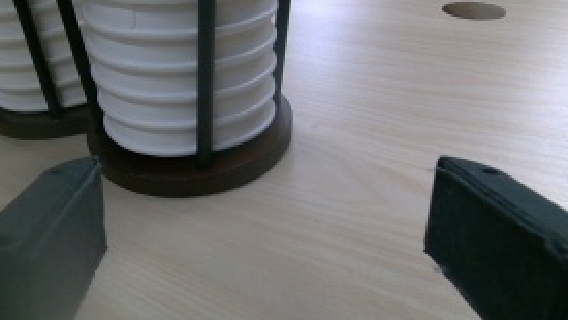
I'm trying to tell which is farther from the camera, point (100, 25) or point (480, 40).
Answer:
point (480, 40)
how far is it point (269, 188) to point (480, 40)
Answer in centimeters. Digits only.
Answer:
23
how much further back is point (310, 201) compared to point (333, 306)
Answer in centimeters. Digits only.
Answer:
4
